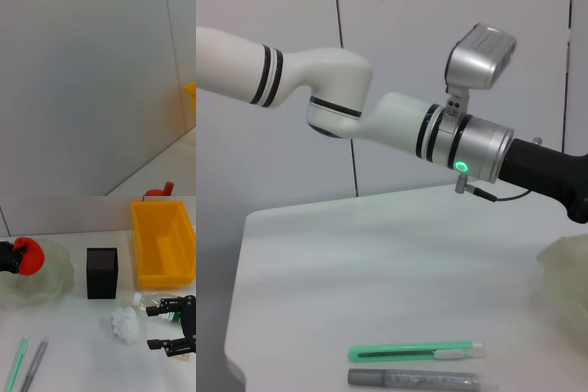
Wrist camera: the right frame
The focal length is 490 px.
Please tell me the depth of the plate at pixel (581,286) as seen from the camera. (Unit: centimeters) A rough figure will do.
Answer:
53cm
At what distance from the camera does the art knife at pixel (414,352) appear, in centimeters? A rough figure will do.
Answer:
46cm
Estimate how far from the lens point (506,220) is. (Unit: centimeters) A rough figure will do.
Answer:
75cm
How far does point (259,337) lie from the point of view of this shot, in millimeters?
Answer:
515mm
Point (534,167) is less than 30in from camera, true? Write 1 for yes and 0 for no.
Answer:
1
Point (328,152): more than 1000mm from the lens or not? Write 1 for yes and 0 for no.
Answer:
0
